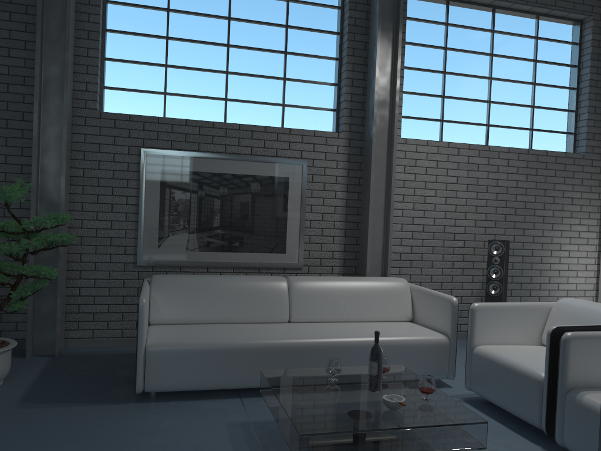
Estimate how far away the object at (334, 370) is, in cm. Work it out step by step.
Endpoints: (338, 358), (330, 382)
Actual size ≈ 14.1 cm
Size in pixels = √((338 - 330)² + (382 - 358)²) = 25 px
Focal length ≈ 520 px
Distance = focal length · actual size / size in pixels = 520 · 14.1 / 25 = 293.3 cm
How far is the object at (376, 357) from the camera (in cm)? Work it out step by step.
Endpoints: (376, 330), (375, 392)
Actual size ≈ 32.7 cm
Size in pixels = √((376 - 375)² + (392 - 330)²) = 62 px
Distance = focal length · actual size / size in pixels = 520 · 32.7 / 62 = 274.3 cm
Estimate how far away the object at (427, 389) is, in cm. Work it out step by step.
Endpoints: (427, 374), (427, 400)
Actual size ≈ 13.4 cm
Size in pixels = 400 - 374 = 26 px
Distance = focal length · actual size / size in pixels = 520 · 13.4 / 26 = 268.0 cm
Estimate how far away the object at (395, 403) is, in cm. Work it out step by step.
Endpoints: (382, 400), (405, 400)
Actual size ≈ 10.8 cm
Size in pixels = 405 - 382 = 23 px
Distance = focal length · actual size / size in pixels = 520 · 10.8 / 23 = 244.2 cm
